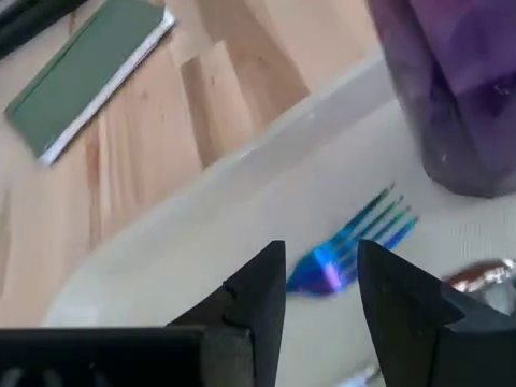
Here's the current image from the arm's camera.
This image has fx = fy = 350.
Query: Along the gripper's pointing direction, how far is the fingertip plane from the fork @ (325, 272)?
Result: 51 mm
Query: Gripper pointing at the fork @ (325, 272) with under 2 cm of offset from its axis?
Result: no
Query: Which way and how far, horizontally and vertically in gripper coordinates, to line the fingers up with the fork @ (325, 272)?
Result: right 4 mm; down 40 mm
